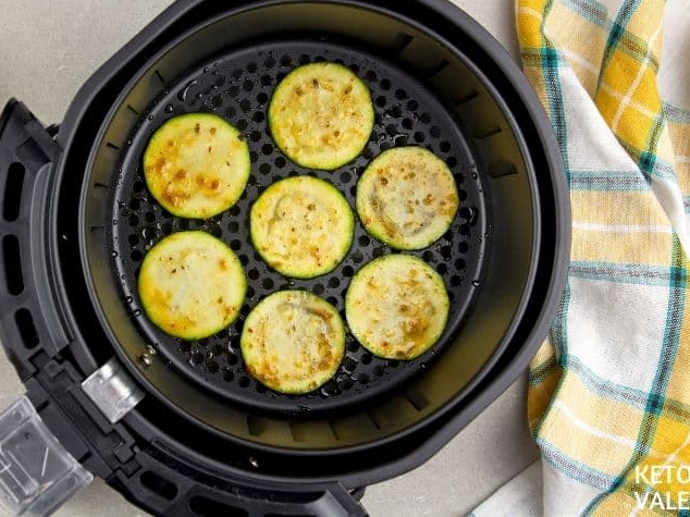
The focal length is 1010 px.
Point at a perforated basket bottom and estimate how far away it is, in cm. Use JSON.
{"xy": [248, 114], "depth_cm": 49.3}
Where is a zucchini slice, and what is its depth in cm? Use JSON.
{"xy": [192, 284], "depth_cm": 47.6}
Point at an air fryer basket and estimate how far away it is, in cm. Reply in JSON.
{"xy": [399, 120], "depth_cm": 49.3}
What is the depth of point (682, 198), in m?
0.505
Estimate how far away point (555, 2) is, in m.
0.503
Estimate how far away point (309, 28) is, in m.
0.482
